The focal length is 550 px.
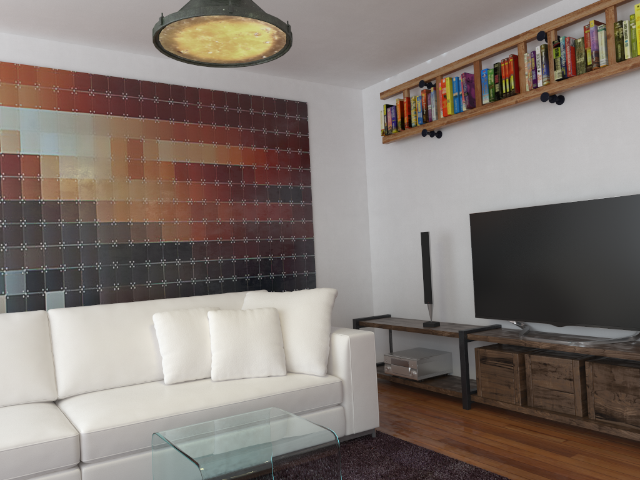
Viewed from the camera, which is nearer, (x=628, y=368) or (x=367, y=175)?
(x=628, y=368)

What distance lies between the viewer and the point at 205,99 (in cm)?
413

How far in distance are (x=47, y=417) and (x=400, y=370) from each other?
247cm

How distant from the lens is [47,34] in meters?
3.47

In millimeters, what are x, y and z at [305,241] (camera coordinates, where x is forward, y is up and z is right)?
(4550, -13, -115)

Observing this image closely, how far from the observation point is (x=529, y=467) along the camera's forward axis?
102 inches

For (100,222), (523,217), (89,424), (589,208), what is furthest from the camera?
(100,222)

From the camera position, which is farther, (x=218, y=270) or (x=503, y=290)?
(x=218, y=270)

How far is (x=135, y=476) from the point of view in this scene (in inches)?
91.6

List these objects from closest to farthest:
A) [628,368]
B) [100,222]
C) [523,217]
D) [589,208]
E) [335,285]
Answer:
[628,368]
[589,208]
[523,217]
[100,222]
[335,285]

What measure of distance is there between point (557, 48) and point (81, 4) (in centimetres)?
271

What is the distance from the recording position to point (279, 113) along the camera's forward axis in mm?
4475

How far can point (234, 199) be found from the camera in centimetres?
421

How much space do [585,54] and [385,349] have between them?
2.77 m

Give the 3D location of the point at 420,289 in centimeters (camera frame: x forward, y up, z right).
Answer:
(442, -39, 80)

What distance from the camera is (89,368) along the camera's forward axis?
2760mm

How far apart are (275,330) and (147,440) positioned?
89 cm

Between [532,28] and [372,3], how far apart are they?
1074 mm

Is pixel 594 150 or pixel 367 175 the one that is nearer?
pixel 594 150

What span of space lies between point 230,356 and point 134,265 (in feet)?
4.18

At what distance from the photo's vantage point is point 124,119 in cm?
379

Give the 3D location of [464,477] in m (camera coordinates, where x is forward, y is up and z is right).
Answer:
(2.47, -1.06, 0.64)

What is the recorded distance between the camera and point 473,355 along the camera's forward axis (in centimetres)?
399
